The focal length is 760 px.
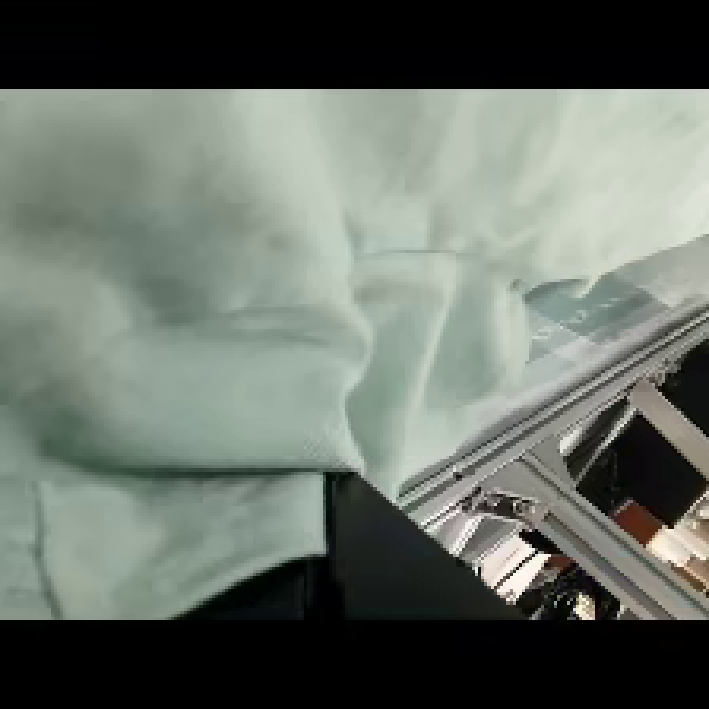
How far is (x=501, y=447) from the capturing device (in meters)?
0.369

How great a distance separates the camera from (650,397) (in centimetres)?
47.8

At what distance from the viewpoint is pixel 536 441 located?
0.383m

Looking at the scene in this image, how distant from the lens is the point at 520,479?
0.366m
